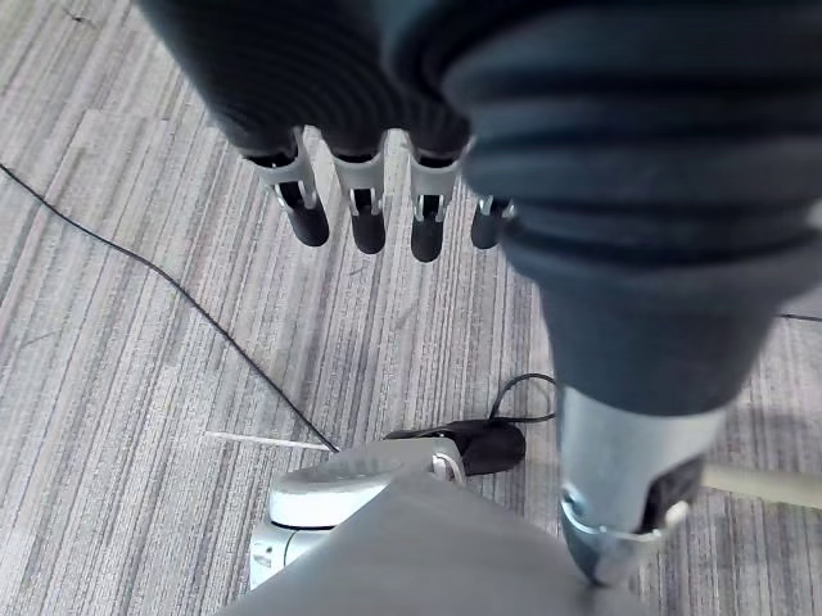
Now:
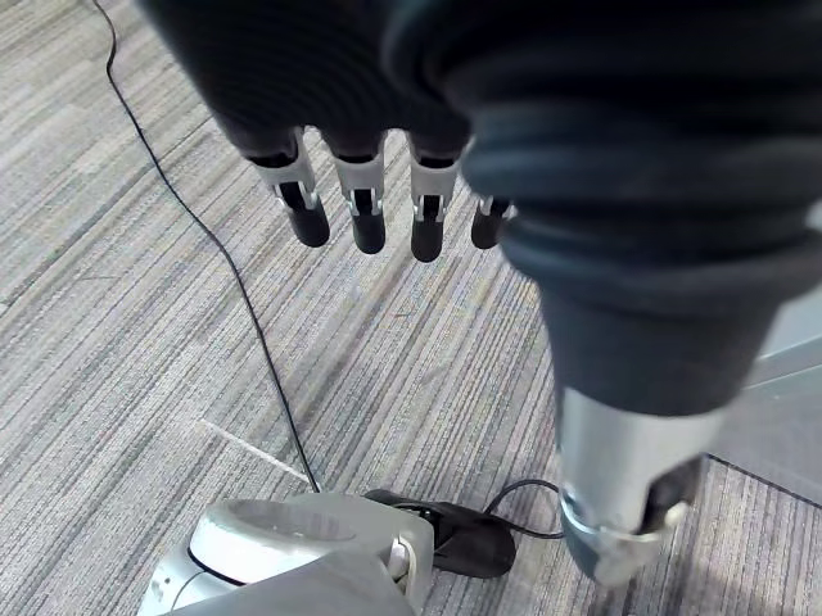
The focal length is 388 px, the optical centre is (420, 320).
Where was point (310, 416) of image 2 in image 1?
[306, 393]
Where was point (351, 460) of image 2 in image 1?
[358, 417]
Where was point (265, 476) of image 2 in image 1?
[287, 459]
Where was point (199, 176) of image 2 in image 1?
[93, 198]
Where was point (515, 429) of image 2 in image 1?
[493, 338]
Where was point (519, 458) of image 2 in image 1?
[504, 362]
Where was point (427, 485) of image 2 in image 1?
[433, 414]
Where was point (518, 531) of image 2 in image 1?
[521, 422]
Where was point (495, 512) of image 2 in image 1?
[498, 414]
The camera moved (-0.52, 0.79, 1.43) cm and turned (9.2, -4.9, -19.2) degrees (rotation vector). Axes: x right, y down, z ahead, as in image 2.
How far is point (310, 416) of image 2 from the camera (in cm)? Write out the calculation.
In image 1: (306, 393)
Lens distortion: small
With the camera's turn undone = (306, 393) rotated by (-9.2, 4.9, 19.2) degrees = (309, 419)
Parallax in y = 419 - 416 = 3 px, too small to triangulate
Depth by eye ≈ 51.2 cm
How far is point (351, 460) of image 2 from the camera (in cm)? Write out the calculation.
In image 1: (358, 417)
Lens distortion: small
With the camera's turn undone = (358, 417) rotated by (-9.2, 4.9, 19.2) degrees = (349, 462)
Parallax in x = 349 - 351 = -2 px, too small to triangulate
Depth by eye ≈ 49.7 cm
